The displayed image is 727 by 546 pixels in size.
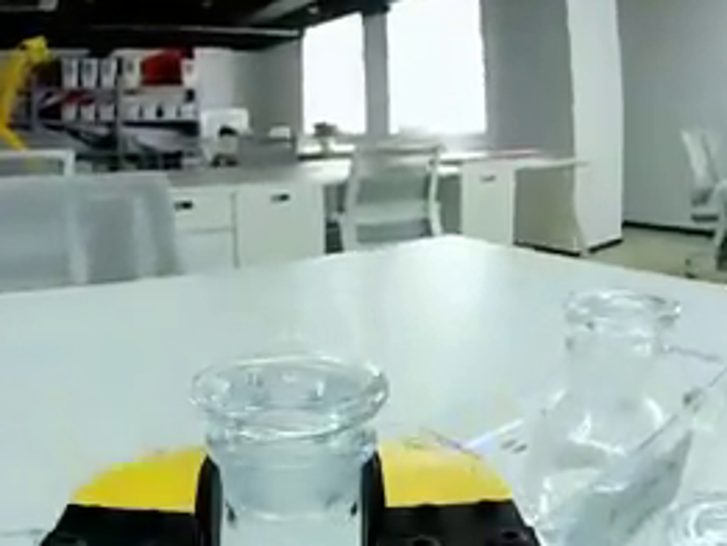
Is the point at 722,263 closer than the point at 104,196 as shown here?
No

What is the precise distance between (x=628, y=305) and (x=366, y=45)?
5189mm

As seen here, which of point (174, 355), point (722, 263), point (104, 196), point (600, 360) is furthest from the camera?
point (722, 263)

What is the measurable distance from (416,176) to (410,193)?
7.8 cm

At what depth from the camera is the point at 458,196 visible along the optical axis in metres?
2.86

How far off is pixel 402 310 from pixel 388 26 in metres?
4.80

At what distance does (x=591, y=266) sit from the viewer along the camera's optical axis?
85.9cm

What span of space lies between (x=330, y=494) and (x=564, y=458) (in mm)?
91

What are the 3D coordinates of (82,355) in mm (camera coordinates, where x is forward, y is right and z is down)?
(526, -268, 89)

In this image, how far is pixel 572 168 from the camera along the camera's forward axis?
3757mm

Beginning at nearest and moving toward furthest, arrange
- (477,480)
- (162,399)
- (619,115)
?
(477,480), (162,399), (619,115)

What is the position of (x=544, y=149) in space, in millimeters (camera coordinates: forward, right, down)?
(3997, 1300, -832)

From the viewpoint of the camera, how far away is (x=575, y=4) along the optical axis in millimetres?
3601

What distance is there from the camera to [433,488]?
9.2cm

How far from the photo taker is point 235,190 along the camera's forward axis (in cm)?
223.7

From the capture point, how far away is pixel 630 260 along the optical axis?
3763mm

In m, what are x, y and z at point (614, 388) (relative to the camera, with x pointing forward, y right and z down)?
(0.171, 0.078, 0.038)

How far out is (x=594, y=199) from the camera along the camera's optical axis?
394.8 centimetres

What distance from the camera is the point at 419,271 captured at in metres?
0.88

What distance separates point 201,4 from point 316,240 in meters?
3.59

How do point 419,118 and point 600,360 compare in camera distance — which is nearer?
point 600,360

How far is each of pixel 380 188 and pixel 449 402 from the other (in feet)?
6.99

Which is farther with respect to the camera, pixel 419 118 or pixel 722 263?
pixel 419 118
